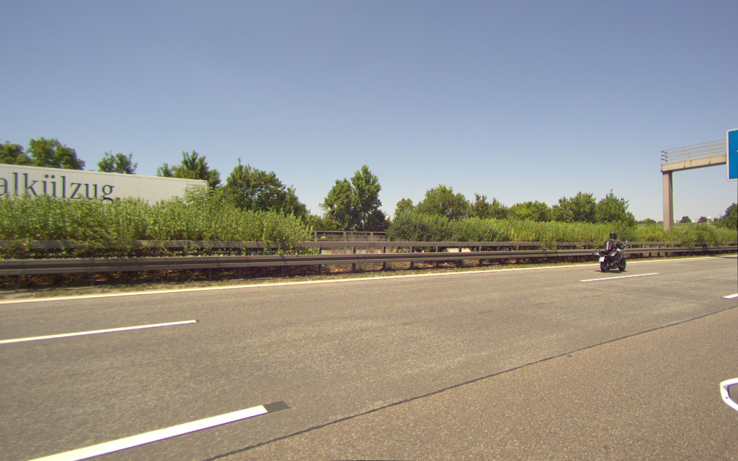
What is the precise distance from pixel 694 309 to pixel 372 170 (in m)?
34.8

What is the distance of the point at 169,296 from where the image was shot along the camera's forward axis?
768 centimetres

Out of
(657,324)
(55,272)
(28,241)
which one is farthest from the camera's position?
(55,272)

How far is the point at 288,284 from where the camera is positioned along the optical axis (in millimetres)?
9633

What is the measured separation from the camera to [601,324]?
6251 mm

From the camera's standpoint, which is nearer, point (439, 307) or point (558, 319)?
point (558, 319)

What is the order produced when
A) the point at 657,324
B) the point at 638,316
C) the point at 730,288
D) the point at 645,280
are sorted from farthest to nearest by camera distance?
the point at 645,280 > the point at 730,288 > the point at 638,316 > the point at 657,324

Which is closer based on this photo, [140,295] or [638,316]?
[638,316]

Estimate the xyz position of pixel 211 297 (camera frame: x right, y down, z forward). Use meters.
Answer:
(-3.28, 1.26, 7.72)

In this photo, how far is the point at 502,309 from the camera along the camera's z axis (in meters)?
7.22

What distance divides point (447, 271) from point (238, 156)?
80.9ft

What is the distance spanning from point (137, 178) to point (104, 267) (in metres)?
11.0

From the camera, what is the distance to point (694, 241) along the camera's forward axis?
31.5m

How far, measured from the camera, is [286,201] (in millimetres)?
33899

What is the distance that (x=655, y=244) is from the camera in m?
26.5

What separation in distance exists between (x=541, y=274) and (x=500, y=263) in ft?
13.2

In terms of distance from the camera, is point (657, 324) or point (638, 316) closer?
point (657, 324)

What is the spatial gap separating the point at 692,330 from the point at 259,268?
1026 centimetres

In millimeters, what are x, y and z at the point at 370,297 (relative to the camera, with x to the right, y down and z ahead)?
(-29, 1339, 8276)

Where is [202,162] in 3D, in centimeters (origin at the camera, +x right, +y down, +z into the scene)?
(-1409, -568, 3149)

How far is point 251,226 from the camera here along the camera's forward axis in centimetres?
1140

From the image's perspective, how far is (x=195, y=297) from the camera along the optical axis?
7.62m

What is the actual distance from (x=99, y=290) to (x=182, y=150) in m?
25.4
